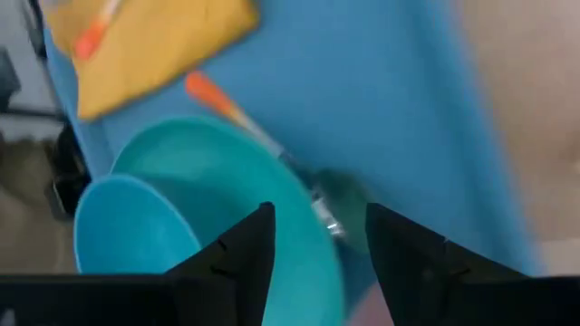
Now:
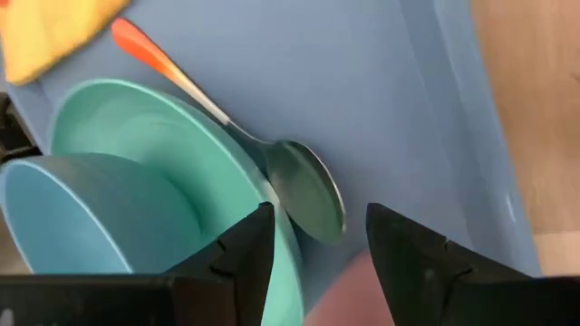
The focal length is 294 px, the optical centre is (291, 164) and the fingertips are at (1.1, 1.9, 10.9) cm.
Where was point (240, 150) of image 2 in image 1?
[290, 174]
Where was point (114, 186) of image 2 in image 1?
[182, 201]
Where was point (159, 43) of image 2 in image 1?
[228, 91]
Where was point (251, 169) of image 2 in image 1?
[299, 191]
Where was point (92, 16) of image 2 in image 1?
[172, 69]
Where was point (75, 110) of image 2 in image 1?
[147, 140]
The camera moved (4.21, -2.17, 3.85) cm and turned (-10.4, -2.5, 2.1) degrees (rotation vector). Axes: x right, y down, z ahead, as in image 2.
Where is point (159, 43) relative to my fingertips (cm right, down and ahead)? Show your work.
Match in image 1: (228, 91)
Lens distortion: small
With the camera's turn undone = (228, 91) rotated by (10.4, 2.5, -2.1) degrees = (234, 34)
Disparity in x = 234 - 159 = 75 px
Pixels from centre = 234 - 291 = -57 px
Depth = (focal length · move right - pixels from centre · move ahead) / disparity = (294 · 4.21 - (-57) · 3.85) / 75 = (1237.74 - (-219.45)) / 75 = 1457.19 / 75 = 19.4 cm
Right of the camera ≈ -8.8 cm
Down from the camera ≈ -8.2 cm
Offset = (right, down, depth) - fingertips = (-8.8, -8.2, 19.4) - (1.1, 1.9, 10.9) = (-9.9, -10.1, 8.5) cm
Between the fingers? no
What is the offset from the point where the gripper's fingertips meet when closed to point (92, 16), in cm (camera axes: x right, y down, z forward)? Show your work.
Match in image 1: (172, 69)
Lens distortion: small
With the camera's turn undone = (172, 69) rotated by (10.4, 2.5, -2.1) degrees = (173, 13)
Disparity in x = 173 - 92 = 81 px
Pixels from centre = 173 - 291 = -118 px
Depth = (focal length · move right - pixels from centre · move ahead) / disparity = (294 · 4.21 - (-118) · 3.85) / 81 = (1237.74 - (-454.3)) / 81 = 1692.04 / 81 = 20.9 cm
Right of the camera ≈ -14.3 cm
Down from the camera ≈ -10.7 cm
Offset = (right, down, depth) - fingertips = (-14.3, -10.7, 20.9) - (1.1, 1.9, 10.9) = (-15.4, -12.6, 10.0) cm
Between the fingers? no
